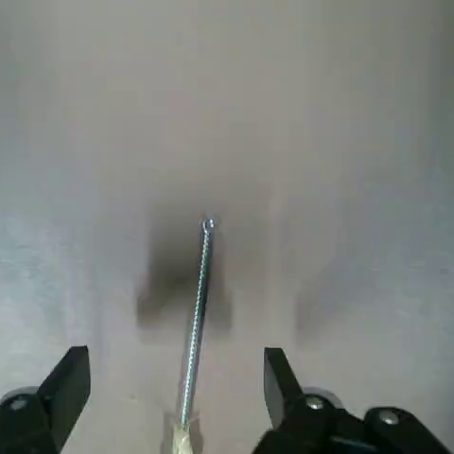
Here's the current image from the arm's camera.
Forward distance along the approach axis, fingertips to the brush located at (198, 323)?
I'd say 2.2 cm.
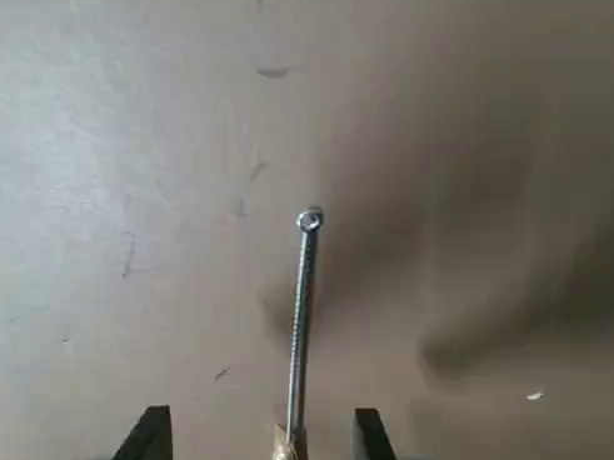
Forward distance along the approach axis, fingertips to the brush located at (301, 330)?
I'd say 1.5 cm.
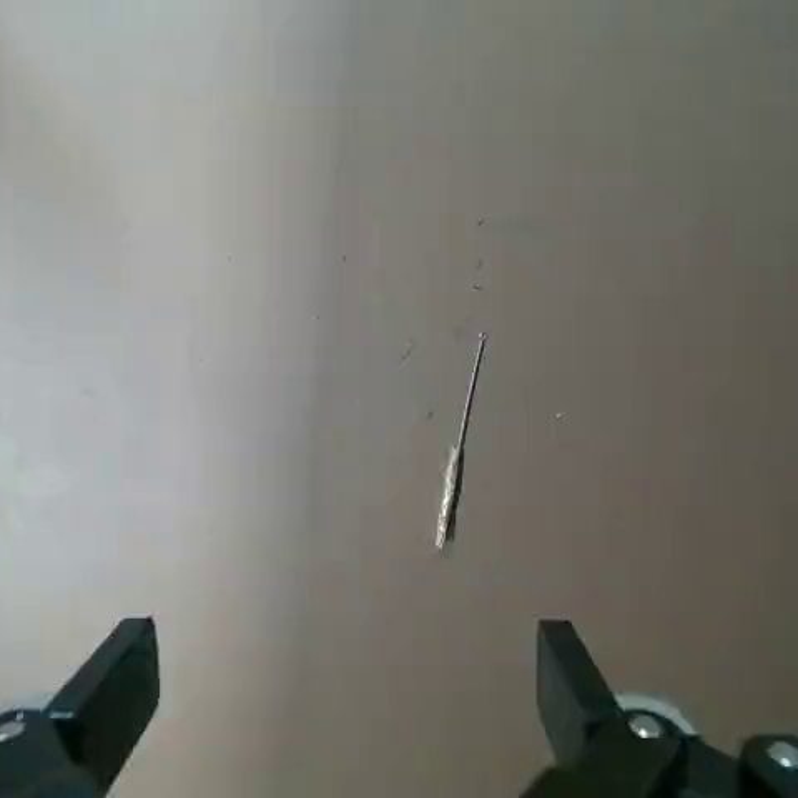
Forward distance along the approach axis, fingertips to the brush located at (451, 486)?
I'd say 42.2 cm.
